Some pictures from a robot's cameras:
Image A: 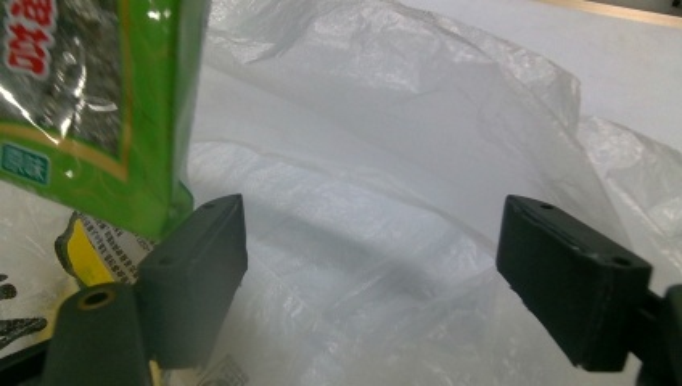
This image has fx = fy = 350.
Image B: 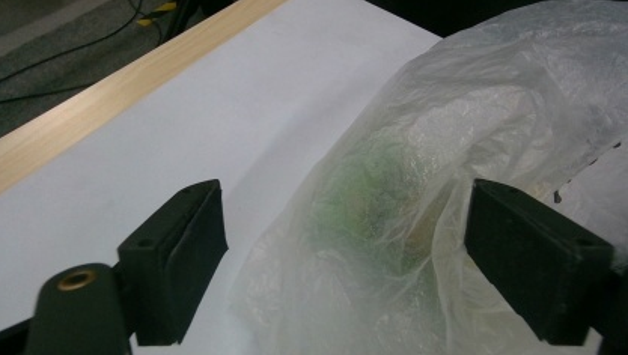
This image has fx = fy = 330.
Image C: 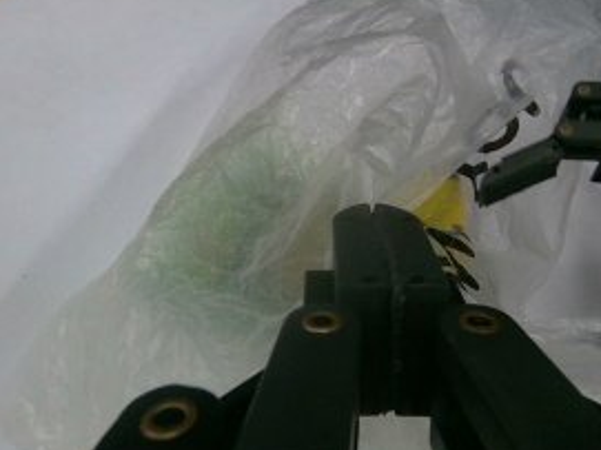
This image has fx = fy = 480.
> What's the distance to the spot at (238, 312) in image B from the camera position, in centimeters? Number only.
21.4
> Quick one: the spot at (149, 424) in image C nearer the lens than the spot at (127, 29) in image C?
yes
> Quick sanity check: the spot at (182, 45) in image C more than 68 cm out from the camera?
no
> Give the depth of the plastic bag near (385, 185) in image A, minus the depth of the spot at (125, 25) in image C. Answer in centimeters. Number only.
-14.7
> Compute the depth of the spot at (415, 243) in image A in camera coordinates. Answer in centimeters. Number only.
16.8
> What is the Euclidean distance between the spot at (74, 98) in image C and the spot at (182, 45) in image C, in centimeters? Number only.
8.5
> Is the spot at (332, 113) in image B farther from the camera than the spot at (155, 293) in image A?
yes
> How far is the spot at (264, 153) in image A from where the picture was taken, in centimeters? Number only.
20.9
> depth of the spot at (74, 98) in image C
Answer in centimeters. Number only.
29.8
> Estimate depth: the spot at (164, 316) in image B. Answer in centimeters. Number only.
6.7
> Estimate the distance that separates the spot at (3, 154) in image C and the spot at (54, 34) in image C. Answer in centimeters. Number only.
9.9
